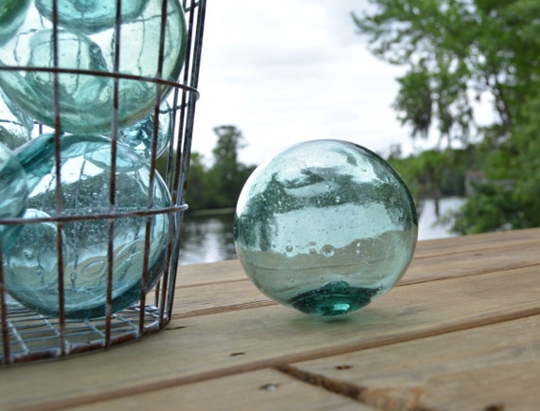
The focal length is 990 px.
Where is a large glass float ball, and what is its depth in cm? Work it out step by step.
Position in the image: (91, 227)
Edges: (81, 318), (100, 136)
Span in the image = sqrt((100 - 81)^2 + (318 - 136)^2) = 183 px
Actual span: about 12.0 cm
Depth = focal length * actual span / span in the image = 990 * 12.0 / 183 = 64.9 cm
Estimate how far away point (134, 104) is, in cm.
64.9
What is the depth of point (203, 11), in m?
0.676
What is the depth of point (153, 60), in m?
0.650
